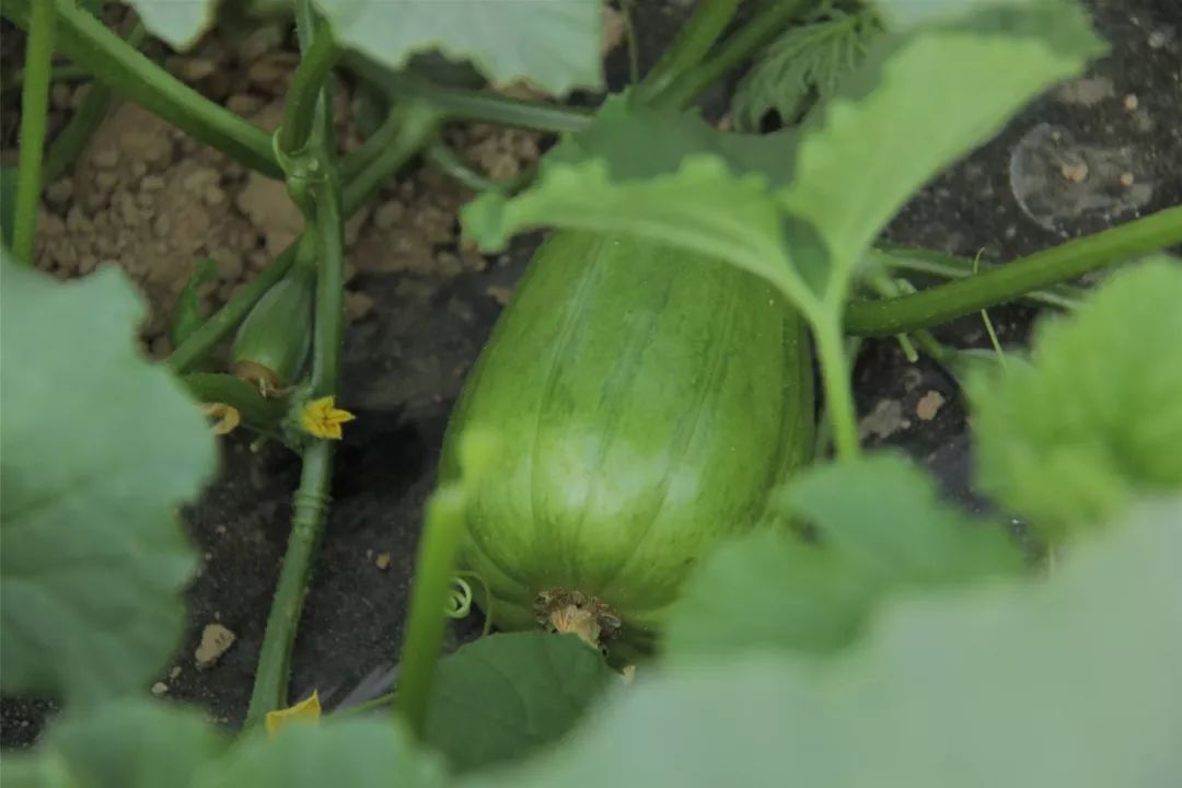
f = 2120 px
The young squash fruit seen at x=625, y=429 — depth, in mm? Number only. 548
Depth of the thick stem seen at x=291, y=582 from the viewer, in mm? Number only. 599
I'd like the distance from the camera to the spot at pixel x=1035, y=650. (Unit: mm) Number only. 330
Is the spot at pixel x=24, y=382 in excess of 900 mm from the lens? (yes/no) no
